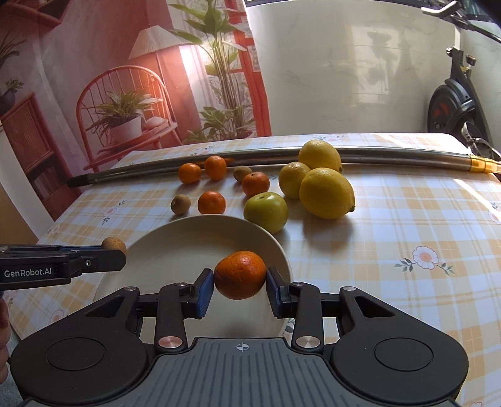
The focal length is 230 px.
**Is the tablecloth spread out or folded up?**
It is spread out flat over the table.

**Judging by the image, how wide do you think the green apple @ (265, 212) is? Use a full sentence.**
The green apple @ (265, 212) has a width of 4.8 centimetres.

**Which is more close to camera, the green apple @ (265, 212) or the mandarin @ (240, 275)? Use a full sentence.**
Of the mandarin @ (240, 275) and the green apple @ (265, 212), the one nearer the lens is the mandarin.

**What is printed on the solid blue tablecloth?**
It's not blue; it's pale with yellow-orange checks and flowers.

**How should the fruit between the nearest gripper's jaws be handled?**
Hold it with gentle, even pressure so it isn't crushed or dropped.

